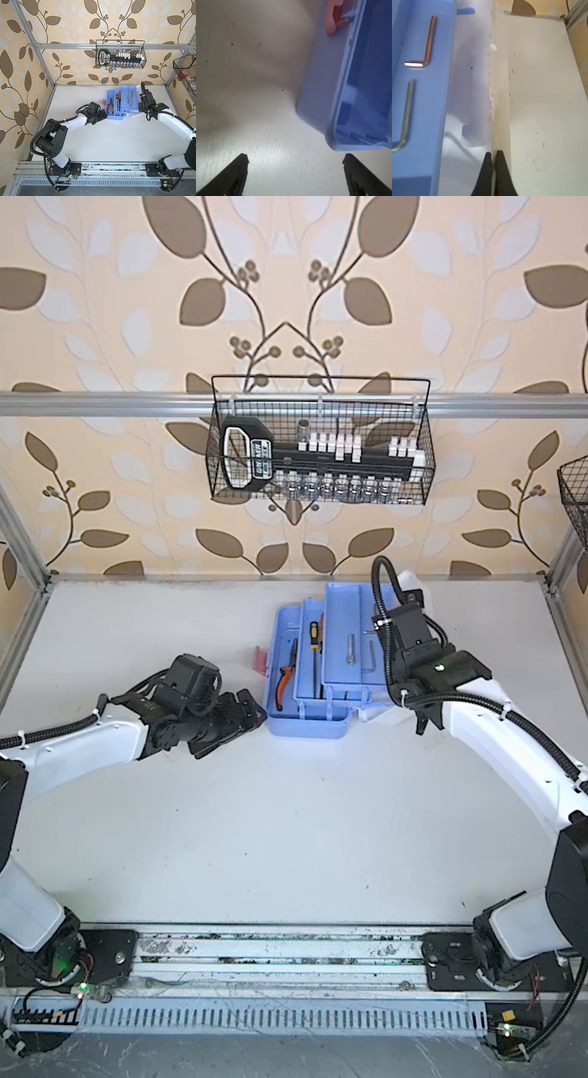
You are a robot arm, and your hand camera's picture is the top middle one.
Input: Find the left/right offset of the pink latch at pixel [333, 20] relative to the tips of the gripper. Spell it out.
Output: thirty-seven millimetres to the right
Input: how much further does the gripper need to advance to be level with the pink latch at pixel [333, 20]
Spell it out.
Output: sixty-four millimetres
